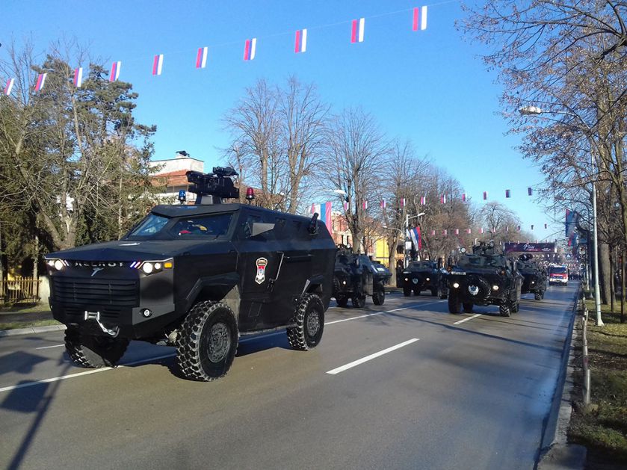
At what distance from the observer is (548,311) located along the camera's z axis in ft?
71.8

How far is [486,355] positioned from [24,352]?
349 inches

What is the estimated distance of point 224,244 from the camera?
7270 mm

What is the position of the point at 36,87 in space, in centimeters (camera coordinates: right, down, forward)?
(-882, -471, 1625)

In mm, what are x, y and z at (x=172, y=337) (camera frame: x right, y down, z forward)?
(-1850, 1341, 6691)

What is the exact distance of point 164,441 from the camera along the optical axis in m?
4.81

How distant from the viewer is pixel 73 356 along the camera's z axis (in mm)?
7387

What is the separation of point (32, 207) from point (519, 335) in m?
18.4

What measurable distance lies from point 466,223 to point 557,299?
100 ft

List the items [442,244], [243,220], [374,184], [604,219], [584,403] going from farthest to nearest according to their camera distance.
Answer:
[442,244], [374,184], [604,219], [243,220], [584,403]

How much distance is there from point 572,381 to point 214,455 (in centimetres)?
553

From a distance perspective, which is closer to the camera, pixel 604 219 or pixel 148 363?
pixel 148 363

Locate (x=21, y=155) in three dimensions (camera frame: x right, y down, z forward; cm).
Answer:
(-1032, -280, 1803)

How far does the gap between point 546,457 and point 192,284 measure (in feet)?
14.3

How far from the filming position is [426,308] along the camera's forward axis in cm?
2080

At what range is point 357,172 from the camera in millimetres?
37750

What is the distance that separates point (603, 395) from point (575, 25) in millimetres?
6437

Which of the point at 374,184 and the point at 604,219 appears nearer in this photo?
the point at 604,219

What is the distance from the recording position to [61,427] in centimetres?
509

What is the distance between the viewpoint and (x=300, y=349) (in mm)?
9594

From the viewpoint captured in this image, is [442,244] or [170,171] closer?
[170,171]

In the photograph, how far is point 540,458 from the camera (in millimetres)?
4566

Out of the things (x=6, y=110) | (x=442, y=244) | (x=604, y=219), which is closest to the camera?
(x=6, y=110)
